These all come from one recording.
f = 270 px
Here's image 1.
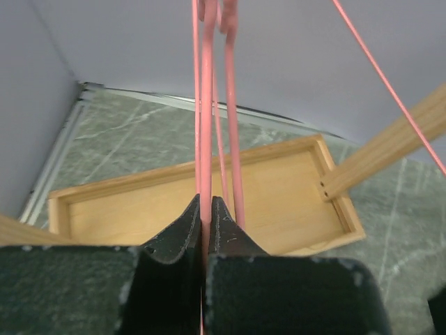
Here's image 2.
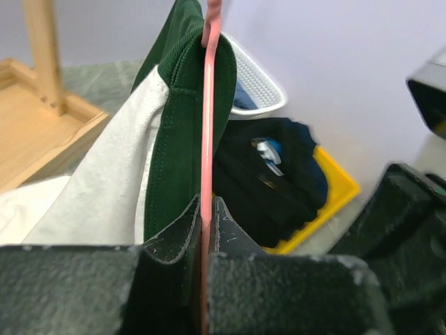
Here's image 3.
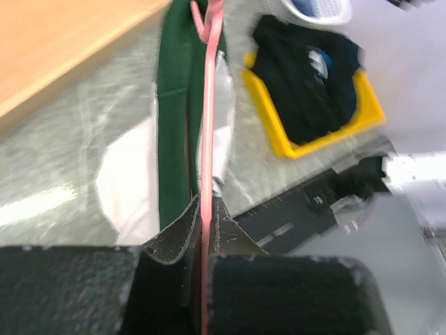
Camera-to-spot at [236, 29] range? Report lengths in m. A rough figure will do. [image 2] 0.86 m
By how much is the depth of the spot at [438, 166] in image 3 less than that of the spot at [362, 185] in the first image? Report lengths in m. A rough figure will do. 0.15 m
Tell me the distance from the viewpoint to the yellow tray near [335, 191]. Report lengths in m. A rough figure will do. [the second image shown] 0.69 m
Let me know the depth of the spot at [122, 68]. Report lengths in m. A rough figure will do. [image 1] 0.61 m
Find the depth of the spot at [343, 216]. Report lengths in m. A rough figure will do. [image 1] 0.57 m
